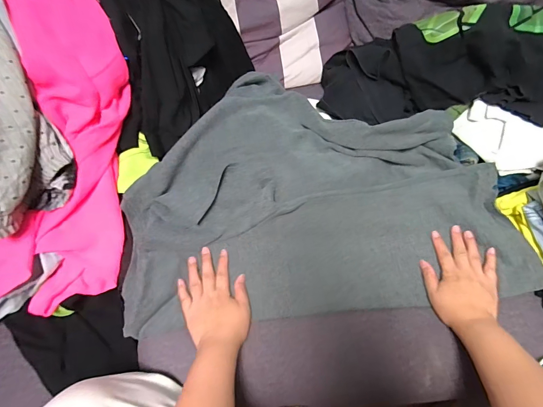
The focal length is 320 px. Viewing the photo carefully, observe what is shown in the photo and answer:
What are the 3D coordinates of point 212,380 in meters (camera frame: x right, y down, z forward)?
(-0.073, 0.222, 0.406)

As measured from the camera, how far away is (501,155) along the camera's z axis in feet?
1.895

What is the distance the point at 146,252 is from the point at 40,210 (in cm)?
18.3

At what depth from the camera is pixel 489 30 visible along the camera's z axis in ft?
1.754

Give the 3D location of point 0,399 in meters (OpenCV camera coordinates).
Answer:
(-0.423, 0.307, 0.517)

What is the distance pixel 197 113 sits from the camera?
2.023 feet

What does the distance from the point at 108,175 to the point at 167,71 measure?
0.672 feet

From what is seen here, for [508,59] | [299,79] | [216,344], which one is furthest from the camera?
[299,79]

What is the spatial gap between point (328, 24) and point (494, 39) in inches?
12.98

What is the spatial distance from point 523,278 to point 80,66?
0.780 m

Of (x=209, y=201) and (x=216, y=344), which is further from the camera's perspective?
(x=209, y=201)

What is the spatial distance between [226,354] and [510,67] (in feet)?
2.236

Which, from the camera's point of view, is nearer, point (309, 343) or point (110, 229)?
point (309, 343)

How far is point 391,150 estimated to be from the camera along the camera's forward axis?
0.605 metres

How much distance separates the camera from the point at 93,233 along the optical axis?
1.820ft

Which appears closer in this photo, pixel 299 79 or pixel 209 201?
pixel 209 201

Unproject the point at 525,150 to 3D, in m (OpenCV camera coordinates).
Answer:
(0.464, -0.097, 0.576)

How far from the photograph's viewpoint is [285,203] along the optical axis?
1.959 feet

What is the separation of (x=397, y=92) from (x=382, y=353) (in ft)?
1.597

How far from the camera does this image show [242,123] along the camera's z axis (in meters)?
0.624

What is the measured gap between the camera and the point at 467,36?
551 millimetres

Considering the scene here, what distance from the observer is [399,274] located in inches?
22.25

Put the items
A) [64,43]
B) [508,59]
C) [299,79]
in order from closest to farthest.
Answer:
1. [64,43]
2. [508,59]
3. [299,79]
